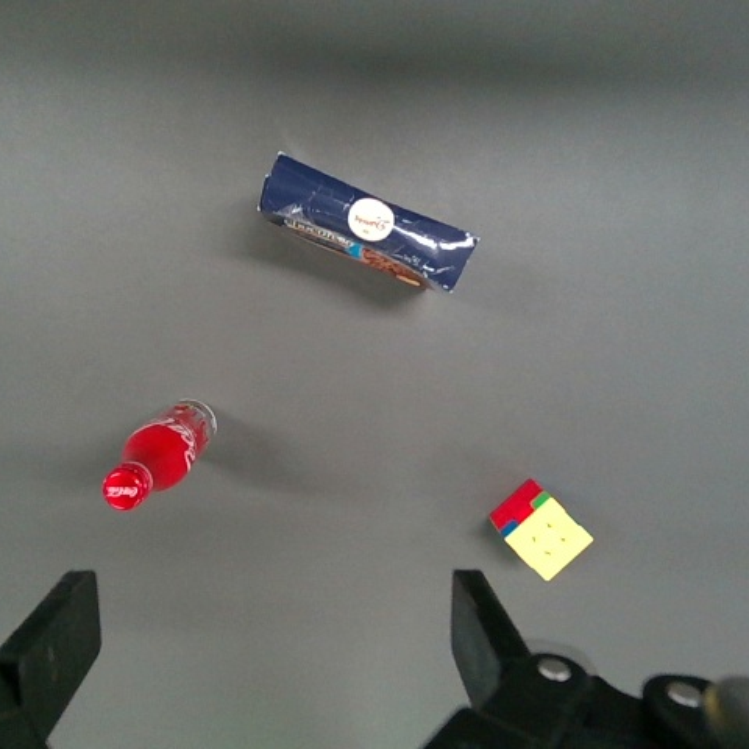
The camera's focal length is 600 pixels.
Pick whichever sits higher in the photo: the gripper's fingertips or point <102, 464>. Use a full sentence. In the photo, point <102, 464> appears higher than the gripper's fingertips.
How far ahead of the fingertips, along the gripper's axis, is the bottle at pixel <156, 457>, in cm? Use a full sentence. Counting only the direction the gripper points, the bottle at pixel <156, 457> is ahead of the jaw tips by 28.2 centimeters.
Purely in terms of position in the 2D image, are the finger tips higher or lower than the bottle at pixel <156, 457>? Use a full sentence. The finger tips are lower in the 2D image.
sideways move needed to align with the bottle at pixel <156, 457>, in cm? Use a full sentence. To be in line with the bottle at pixel <156, 457>, the fingertips should slide 10.2 centimeters to the left.
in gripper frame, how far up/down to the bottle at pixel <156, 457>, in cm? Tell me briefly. Go 4.4 centimeters down.
